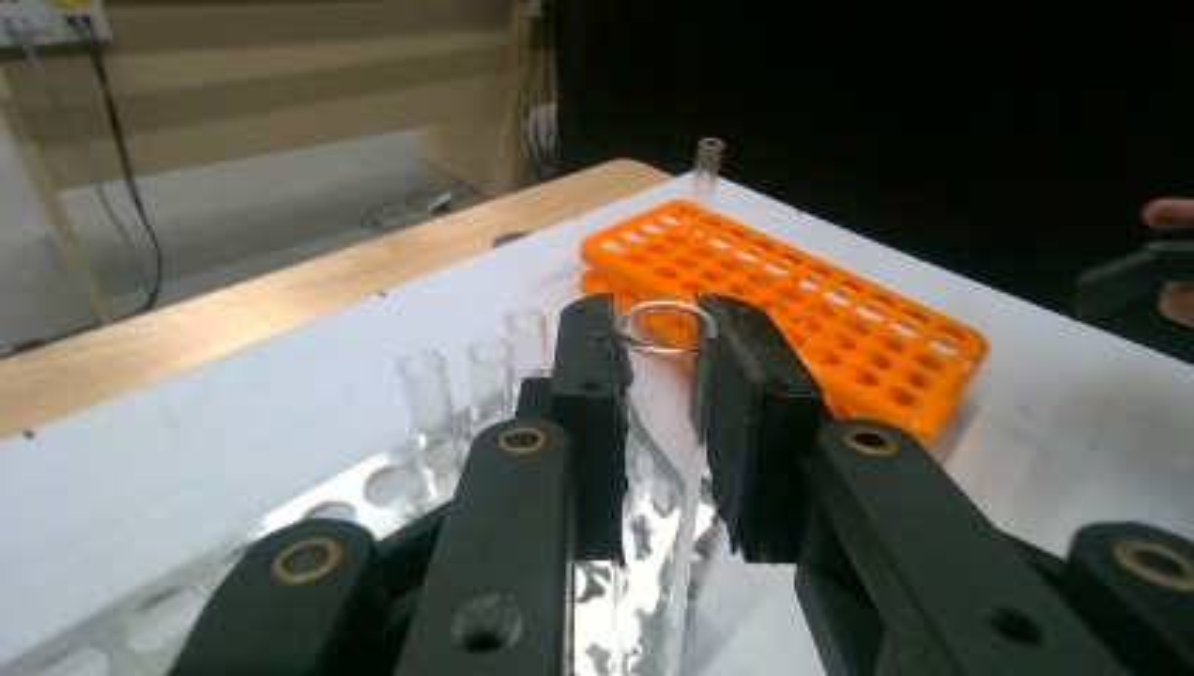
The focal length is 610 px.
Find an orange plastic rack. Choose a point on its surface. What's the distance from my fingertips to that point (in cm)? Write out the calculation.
Where the fingertips would meet: pixel (651, 348), depth ≈ 11.2 cm
Orange plastic rack: pixel (894, 356), depth ≈ 34.7 cm
Ahead = object depth - fingertip depth = 34.7 - 11.2 = 23.5 cm
Right of the fingertips ≈ 16.0 cm
Down from the fingertips ≈ 0.8 cm
Straight-line distance = √(ahead² + right² + down²) = √(23.5² + 16.0² + 0.8²) = 28.4 cm
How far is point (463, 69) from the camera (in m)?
1.667
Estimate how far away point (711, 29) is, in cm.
125.8
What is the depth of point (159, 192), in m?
1.637
